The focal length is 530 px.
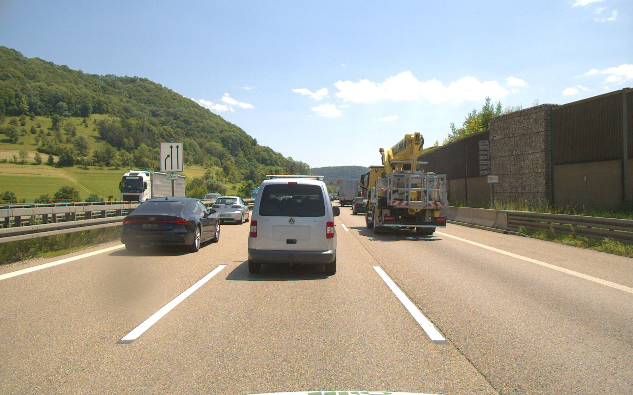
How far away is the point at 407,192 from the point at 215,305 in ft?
49.3

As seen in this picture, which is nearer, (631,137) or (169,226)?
(169,226)

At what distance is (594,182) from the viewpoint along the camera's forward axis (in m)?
24.3

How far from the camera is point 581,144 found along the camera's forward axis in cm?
2517

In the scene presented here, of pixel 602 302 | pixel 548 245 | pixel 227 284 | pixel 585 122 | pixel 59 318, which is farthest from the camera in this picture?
pixel 585 122

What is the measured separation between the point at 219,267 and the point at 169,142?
19746 mm

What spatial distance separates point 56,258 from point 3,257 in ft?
3.65

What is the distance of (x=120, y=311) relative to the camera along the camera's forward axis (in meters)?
6.92

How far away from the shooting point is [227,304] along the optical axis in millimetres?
7449

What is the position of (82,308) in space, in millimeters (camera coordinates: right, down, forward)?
(-3212, 1459, 7141)

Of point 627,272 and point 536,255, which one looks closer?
point 627,272

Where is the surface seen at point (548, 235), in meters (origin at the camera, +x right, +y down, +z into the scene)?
(8.33, 1.45, 19.57)

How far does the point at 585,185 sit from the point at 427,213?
30.0 ft

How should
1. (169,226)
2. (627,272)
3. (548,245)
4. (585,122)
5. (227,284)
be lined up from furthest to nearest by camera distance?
(585,122), (548,245), (169,226), (627,272), (227,284)

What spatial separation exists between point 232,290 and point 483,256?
7.47m

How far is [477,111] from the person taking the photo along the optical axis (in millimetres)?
45453

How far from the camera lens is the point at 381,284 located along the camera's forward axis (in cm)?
914

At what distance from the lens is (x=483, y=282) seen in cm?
946

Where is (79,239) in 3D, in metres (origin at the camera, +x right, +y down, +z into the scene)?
(-7.34, 1.30, 16.16)

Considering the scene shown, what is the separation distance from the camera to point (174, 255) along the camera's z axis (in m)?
13.3

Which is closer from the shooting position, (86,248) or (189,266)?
(189,266)

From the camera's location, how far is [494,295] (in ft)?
27.4

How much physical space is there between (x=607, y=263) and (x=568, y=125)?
15543 mm
